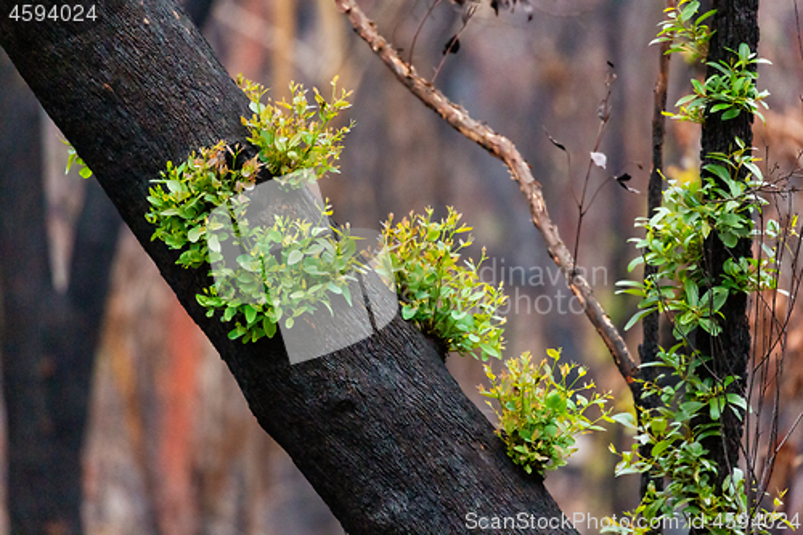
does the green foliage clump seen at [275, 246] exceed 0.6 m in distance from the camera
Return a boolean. True
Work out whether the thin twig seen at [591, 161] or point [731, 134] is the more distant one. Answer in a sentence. Depth comparison of the thin twig seen at [591, 161] and point [731, 134]: the farther is the thin twig seen at [591, 161].
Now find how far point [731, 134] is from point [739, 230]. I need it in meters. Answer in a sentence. A straight line from point [739, 230] to point [731, 134] would be 0.127 m long.
